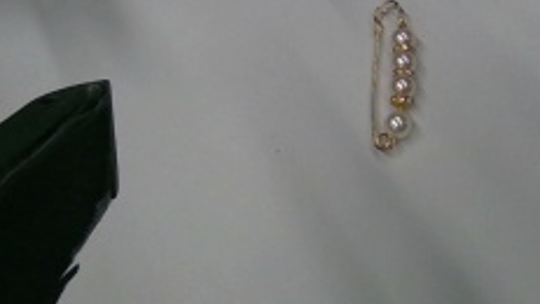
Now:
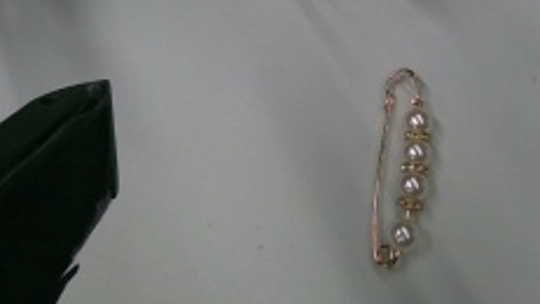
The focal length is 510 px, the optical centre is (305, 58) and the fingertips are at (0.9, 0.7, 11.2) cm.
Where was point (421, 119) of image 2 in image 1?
[406, 36]
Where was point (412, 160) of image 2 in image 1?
[400, 67]
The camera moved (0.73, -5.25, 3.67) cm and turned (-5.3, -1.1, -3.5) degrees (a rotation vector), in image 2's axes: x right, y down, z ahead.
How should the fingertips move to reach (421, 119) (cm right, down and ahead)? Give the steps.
Same point in image 1: (406, 36)
Lens distortion: small
Corrected for the turn = (406, 36) rotated by (5.3, 1.1, 3.5) degrees = (420, -5)
Disparity in y = -5 - 119 = -124 px
Pixels from centre = -5 - 58 = -63 px
Depth = (focal length · move down - pixels from centre · move ahead) / disparity = (510 · (-5.25) - (-63) · 3.67) / (-124) = (-2677.5 - (-231.21)) / (-124) = -2446.29 / (-124) = 19.7 cm
Right of the camera = (x - centre x) · depth / focal length = (421 - 305) · 19.7 / 510 = 4.5 cm
Down from the camera = (y - centre y) · depth / focal length = (119 - 58) · 19.7 / 510 = 2.4 cm
From the fingertips = (right, down, depth) - fingertips = (4.5, 2.4, 19.7) - (0.9, 0.7, 11.2) = (3.6, 1.7, 8.5) cm
Between the fingers? no
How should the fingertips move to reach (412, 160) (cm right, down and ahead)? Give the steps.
Same point in image 1: (400, 67)
Lens distortion: small
Corrected for the turn = (400, 67) rotated by (5.3, 1.1, 3.5) degrees = (411, 26)
Disparity in y = 26 - 160 = -134 px
Pixels from centre = 26 - 58 = -32 px
Depth = (focal length · move down - pixels from centre · move ahead) / disparity = (510 · (-5.25) - (-32) · 3.67) / (-134) = (-2677.5 - (-117.44)) / (-134) = -2560.06 / (-134) = 19.1 cm
Right of the camera = (x - centre x) · depth / focal length = (412 - 305) · 19.1 / 510 = 4.0 cm
Down from the camera = (y - centre y) · depth / focal length = (160 - 58) · 19.1 / 510 = 3.8 cm
From the fingertips = (right, down, depth) - fingertips = (4.0, 3.8, 19.1) - (0.9, 0.7, 11.2) = (3.1, 3.1, 7.9) cm
Between the fingers? no
